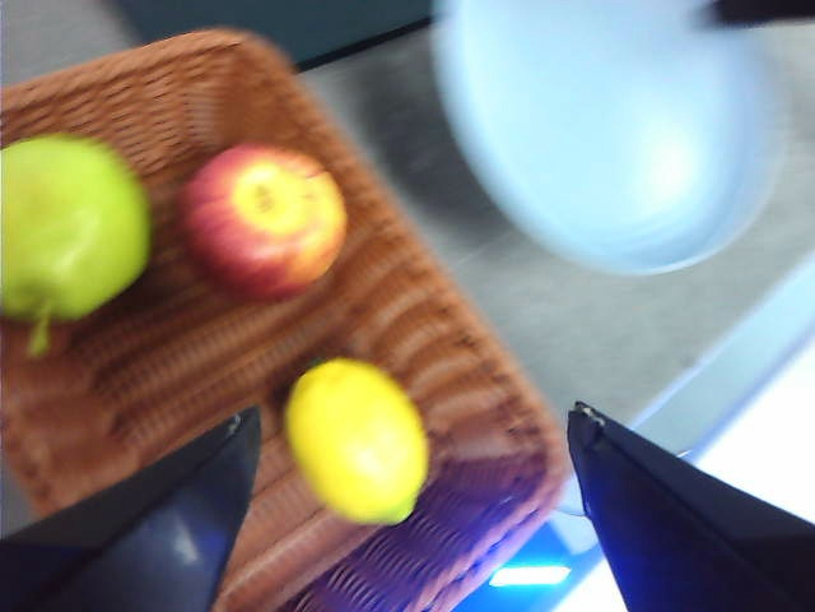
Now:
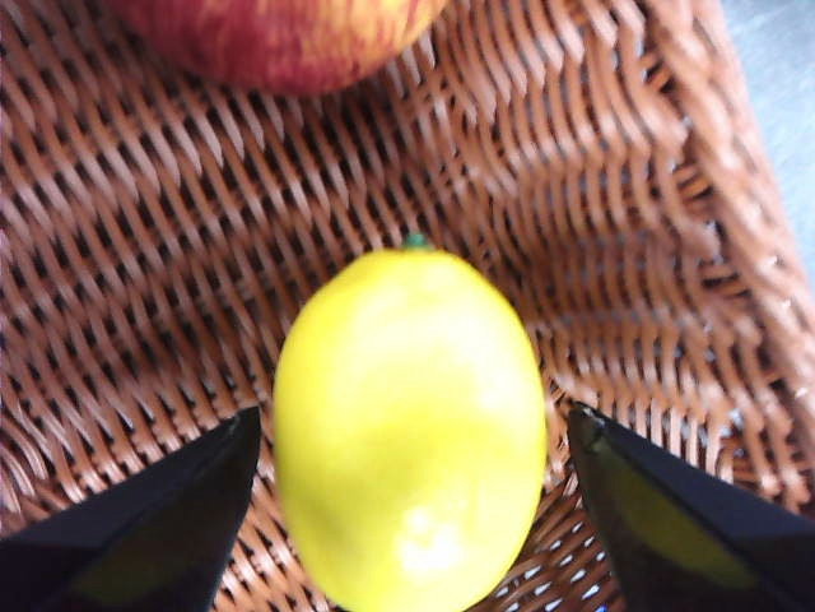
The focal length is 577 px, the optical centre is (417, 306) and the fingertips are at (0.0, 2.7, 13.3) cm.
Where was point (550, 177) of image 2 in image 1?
[390, 322]
